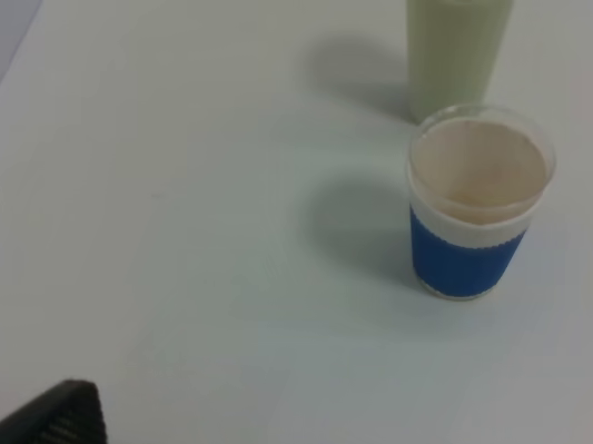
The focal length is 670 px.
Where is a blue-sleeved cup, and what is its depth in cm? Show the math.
Pixel: (481, 160)
Opposite edges: (421, 282), (507, 109)
Span in the image = √((507 - 421)² + (282 - 109)²) = 193 px
Physical span ≈ 11.2 cm
Distance = focal length · physical span / span in the image = 670 · 11.2 / 193 = 38.9 cm
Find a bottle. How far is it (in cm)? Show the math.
Pixel: (454, 33)
Opposite edges: (408, 61), (494, 61)
Span in the image = 494 - 408 = 86 px
Physical span ≈ 5.7 cm
Distance = focal length · physical span / span in the image = 670 · 5.7 / 86 = 44.4 cm
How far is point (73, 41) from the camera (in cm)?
56.3
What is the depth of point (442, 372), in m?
0.385
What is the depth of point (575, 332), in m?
0.399
